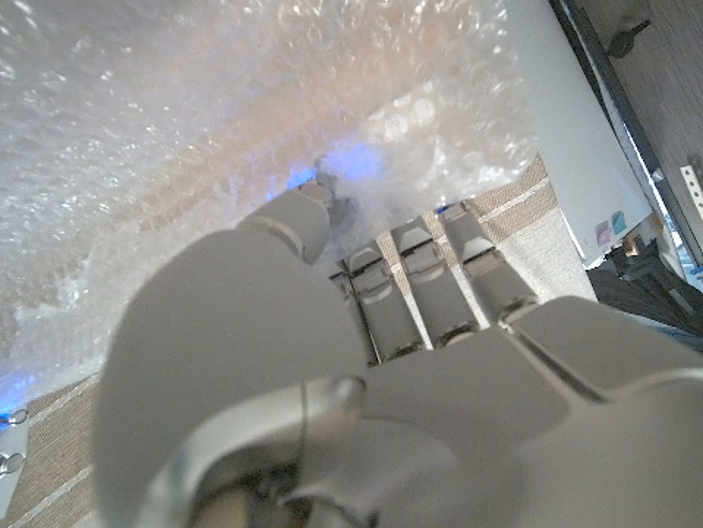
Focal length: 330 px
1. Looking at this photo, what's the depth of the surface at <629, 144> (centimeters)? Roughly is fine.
Maybe 136 centimeters.
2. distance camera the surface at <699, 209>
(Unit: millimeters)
It's roughly 1225 millimeters from the lens.
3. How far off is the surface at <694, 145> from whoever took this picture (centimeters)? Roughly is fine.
Around 117 centimeters.
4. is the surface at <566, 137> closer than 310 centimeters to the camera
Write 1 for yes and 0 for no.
1
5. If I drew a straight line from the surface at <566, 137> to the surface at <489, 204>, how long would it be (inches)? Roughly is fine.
It comes to 40 inches.
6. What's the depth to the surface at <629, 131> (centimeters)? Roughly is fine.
The camera is 134 centimeters from the surface at <629, 131>.
